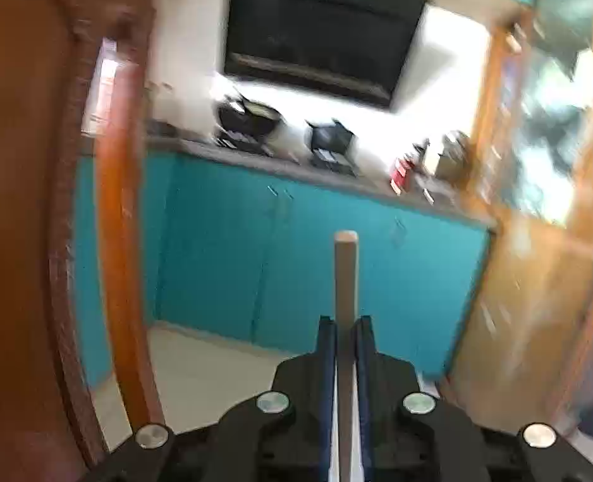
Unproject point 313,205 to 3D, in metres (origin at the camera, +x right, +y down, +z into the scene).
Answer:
(0.062, -0.134, 1.462)

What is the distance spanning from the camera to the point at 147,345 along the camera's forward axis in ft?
1.140

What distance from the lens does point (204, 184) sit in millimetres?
1469

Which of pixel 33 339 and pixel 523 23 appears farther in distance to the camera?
pixel 523 23

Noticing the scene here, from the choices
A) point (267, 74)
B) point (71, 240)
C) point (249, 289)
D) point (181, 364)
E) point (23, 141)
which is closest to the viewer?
point (23, 141)

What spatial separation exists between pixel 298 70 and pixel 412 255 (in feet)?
3.363

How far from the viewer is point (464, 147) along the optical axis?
175.0 centimetres

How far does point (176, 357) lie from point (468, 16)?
2.147 meters

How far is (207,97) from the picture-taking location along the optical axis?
1.868 m

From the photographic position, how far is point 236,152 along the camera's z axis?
1446mm

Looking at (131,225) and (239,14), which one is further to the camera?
(239,14)

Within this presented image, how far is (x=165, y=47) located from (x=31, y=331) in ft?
6.734

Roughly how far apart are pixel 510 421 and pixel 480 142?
4.553 feet

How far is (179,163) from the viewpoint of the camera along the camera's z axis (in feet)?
4.776

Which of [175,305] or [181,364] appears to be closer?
[181,364]

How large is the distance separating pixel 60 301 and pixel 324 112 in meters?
1.812

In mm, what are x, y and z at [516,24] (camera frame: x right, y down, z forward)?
(1059, -1079, 1490)

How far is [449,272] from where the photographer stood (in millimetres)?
1484

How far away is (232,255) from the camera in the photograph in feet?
4.993

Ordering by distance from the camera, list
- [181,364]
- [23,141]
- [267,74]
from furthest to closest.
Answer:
[267,74], [181,364], [23,141]

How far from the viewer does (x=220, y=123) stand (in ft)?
5.273

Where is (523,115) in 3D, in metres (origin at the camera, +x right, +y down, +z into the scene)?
(0.938, -0.528, 1.370)

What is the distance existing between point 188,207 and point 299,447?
149.0 cm
